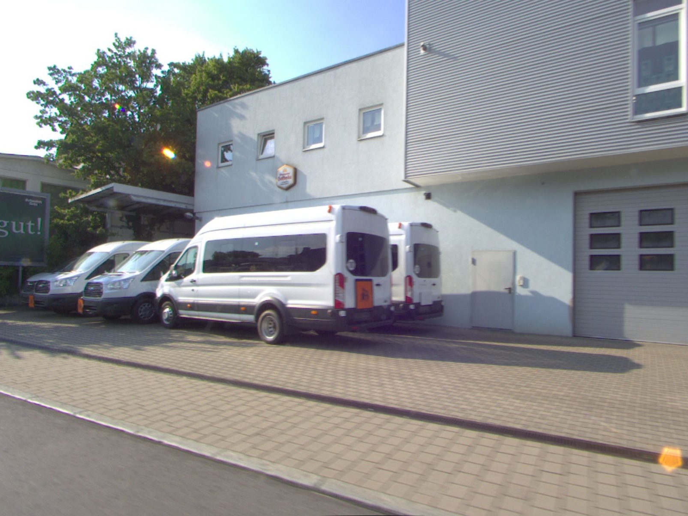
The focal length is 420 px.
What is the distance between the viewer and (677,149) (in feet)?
27.2

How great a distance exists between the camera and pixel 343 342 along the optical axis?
9.09 metres

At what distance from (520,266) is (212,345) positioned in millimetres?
7725

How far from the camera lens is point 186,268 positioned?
35.3ft

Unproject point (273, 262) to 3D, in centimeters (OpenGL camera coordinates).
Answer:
(-143, -8, -878)

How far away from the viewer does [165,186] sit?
22.3 metres

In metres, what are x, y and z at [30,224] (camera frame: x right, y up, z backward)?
(-12.11, 1.25, -17.22)

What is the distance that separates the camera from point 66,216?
19.5 meters

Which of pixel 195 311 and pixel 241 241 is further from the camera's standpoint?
pixel 195 311

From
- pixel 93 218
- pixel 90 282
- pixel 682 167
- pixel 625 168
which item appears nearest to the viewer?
pixel 682 167

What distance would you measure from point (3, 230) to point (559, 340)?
19506 mm

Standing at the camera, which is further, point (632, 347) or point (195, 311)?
point (195, 311)

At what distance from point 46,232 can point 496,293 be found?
17.5 metres

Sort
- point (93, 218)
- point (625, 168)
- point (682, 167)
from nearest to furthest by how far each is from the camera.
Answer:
1. point (682, 167)
2. point (625, 168)
3. point (93, 218)

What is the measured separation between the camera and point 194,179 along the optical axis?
22227mm

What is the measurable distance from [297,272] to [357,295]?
4.46 ft

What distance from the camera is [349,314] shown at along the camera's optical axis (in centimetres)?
791

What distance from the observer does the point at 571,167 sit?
9.85 m

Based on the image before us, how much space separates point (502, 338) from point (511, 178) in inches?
162

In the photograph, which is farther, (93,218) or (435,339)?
(93,218)

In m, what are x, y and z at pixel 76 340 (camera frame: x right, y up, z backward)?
(-5.59, -1.67, -9.22)

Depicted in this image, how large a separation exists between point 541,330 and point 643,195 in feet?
12.7

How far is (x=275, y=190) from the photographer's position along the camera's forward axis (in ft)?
53.7
